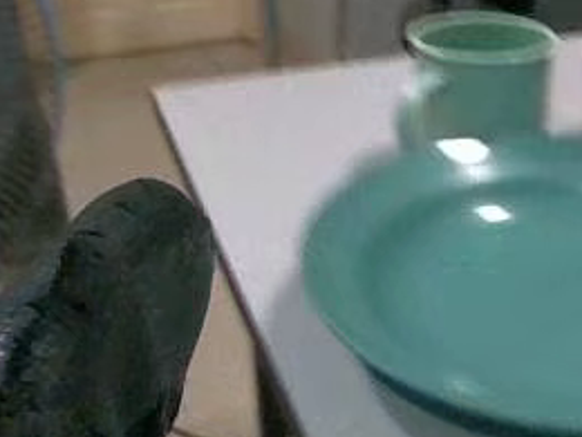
Quick one: depth of the teal plate at column 567, row 287?

378mm

How much is the distance from the surface at column 34, row 404 to the surface at column 567, row 191?

398mm

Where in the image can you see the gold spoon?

There isn't a gold spoon in this view.

